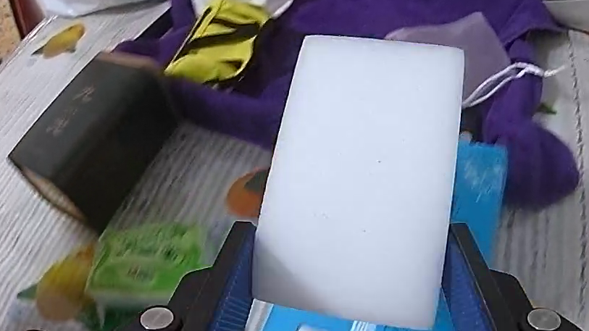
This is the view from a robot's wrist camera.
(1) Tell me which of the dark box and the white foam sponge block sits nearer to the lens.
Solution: the white foam sponge block
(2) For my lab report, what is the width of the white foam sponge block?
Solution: roughly 4.9 centimetres
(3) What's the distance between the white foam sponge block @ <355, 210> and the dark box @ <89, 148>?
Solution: roughly 22.5 centimetres
